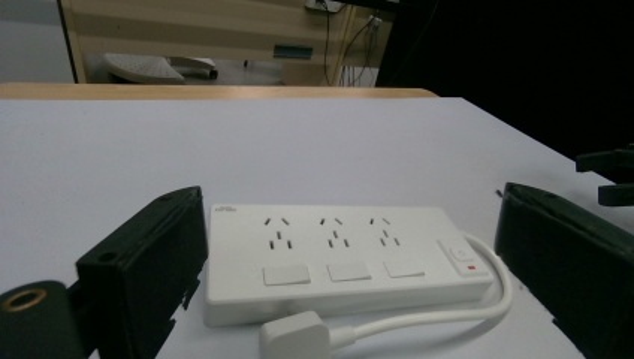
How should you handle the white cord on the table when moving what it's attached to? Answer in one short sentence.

Avoid pulling or snagging the cord, and lift the body it is attached to instead.

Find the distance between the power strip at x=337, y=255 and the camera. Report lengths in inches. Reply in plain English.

The depth of the power strip at x=337, y=255 is 9.3 inches.

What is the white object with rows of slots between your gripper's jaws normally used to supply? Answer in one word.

Electricity

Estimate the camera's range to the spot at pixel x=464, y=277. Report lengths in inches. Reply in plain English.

From the viewpoint of this photo, the spot at pixel x=464, y=277 is 9.7 inches away.

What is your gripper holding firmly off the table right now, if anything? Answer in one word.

Nothing

